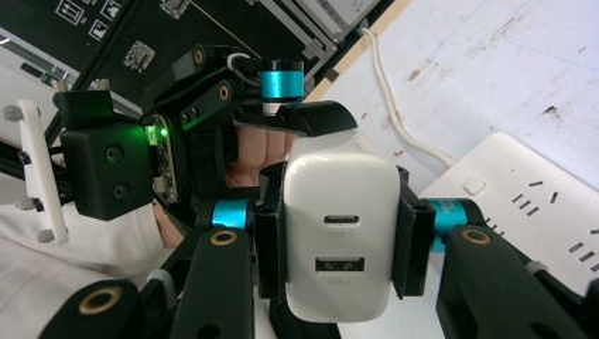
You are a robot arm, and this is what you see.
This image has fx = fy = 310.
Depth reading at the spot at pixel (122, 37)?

About 137 cm.

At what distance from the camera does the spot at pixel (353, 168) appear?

About 8 cm.

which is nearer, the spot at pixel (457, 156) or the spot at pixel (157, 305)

The spot at pixel (157, 305).

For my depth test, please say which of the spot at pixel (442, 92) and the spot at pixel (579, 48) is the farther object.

The spot at pixel (442, 92).

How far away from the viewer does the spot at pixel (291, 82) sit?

About 10 cm.

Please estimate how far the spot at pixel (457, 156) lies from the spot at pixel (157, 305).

About 28 cm.

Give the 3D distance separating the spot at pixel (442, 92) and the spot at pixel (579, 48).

About 11 cm.

